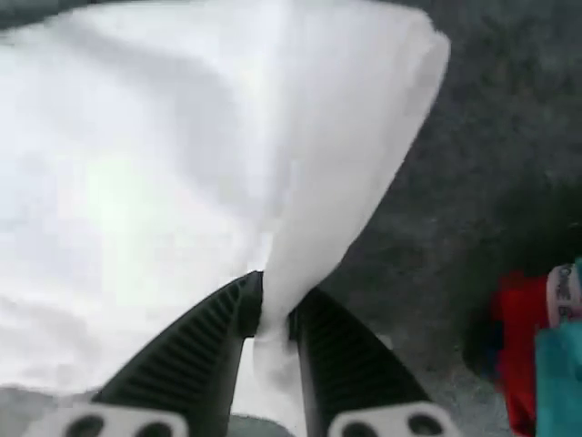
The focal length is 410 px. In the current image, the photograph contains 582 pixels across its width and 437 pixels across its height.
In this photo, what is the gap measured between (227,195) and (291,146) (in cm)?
2.9

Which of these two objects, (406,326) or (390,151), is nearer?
(390,151)

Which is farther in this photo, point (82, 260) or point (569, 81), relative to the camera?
point (82, 260)

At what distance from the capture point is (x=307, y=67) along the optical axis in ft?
0.353

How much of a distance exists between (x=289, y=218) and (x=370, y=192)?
2.7 cm

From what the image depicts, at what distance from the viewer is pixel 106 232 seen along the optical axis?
0.143m

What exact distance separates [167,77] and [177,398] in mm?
84

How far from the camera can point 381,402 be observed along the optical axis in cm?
8.2

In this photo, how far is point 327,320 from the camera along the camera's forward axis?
0.110 meters

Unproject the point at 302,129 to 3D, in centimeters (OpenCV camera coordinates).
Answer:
(0.1, -2.5, 11.6)

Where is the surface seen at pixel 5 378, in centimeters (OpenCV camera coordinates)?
(-13.4, 7.2, 18.5)

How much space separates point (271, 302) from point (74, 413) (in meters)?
0.060

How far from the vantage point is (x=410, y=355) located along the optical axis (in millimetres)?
169

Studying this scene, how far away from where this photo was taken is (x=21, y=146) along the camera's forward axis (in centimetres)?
12.8

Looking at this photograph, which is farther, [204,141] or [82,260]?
[82,260]

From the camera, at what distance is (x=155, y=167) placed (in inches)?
5.10

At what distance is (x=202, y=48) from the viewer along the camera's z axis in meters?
0.112
